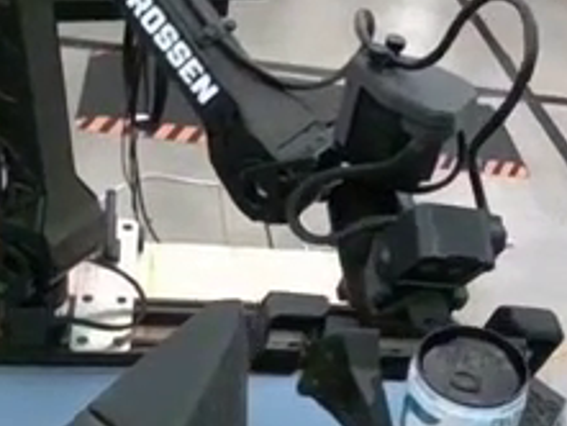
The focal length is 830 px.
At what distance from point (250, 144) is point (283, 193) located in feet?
0.12

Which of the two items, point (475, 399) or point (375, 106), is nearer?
point (475, 399)

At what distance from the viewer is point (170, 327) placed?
2.699 feet

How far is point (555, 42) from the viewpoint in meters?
3.86

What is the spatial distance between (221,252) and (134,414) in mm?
849

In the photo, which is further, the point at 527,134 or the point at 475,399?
the point at 527,134

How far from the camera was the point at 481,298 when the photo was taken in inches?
87.91

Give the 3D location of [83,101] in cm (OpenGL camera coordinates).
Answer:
(-58.6, 33.6, -269.9)

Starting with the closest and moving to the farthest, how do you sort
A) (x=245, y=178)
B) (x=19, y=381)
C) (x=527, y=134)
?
(x=245, y=178)
(x=19, y=381)
(x=527, y=134)

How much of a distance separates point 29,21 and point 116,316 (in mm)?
287

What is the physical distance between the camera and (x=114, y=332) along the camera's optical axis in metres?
0.79

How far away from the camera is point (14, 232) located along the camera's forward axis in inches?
28.11

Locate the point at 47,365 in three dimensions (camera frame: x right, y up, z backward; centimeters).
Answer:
(-20.0, -13.4, -77.4)

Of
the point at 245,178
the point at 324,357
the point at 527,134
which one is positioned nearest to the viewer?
the point at 324,357

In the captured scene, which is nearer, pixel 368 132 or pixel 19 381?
pixel 368 132

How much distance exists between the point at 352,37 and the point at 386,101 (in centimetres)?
305.9

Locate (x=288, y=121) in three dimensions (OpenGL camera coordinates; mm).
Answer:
(6, 60, -563)

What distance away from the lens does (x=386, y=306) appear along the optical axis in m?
0.48

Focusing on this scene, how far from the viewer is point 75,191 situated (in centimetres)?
73.2

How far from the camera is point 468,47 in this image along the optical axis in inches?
141.31

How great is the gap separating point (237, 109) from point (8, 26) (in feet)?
0.60

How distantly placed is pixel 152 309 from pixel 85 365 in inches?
3.30

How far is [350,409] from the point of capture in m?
0.45
